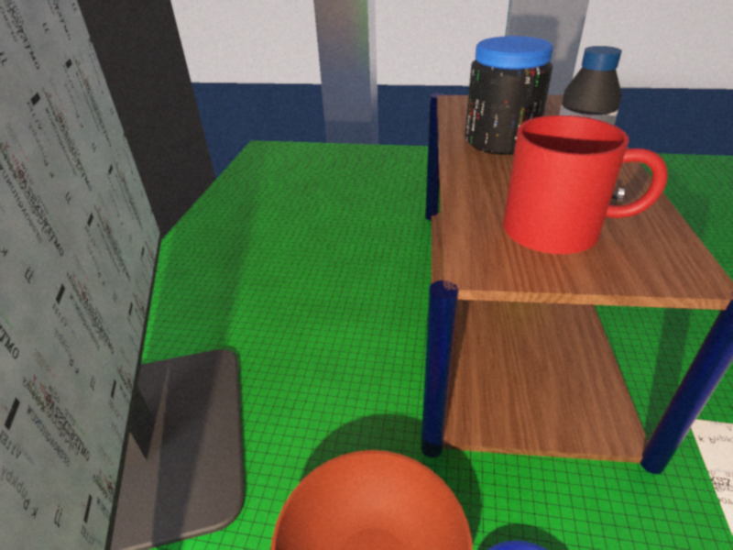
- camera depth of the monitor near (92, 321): 38.0cm
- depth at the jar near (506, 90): 48.7cm
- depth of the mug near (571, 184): 34.9cm
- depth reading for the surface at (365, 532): 41.8cm
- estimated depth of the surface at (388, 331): 61.5cm
